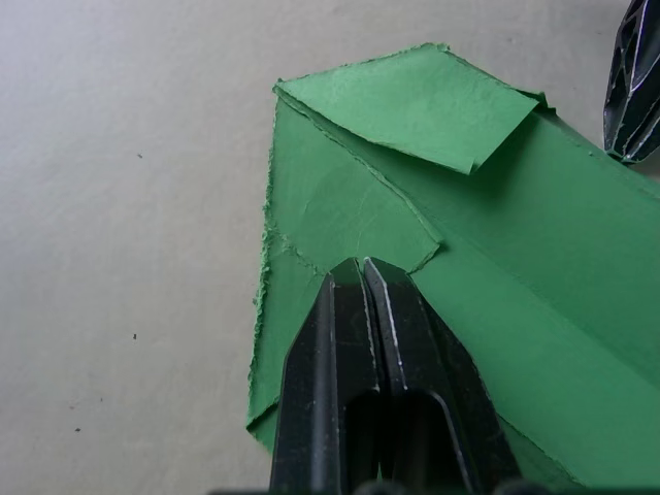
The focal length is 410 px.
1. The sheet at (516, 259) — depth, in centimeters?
11.0 centimetres
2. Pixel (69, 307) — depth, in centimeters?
9.9 centimetres
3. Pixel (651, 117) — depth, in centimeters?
11.7 centimetres
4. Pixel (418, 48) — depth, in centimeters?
13.5 centimetres
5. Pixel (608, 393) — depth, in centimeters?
9.5 centimetres
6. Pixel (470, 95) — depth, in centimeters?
12.3 centimetres
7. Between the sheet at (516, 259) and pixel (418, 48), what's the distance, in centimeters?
7.7 centimetres
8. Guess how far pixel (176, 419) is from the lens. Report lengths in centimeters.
8.8 centimetres
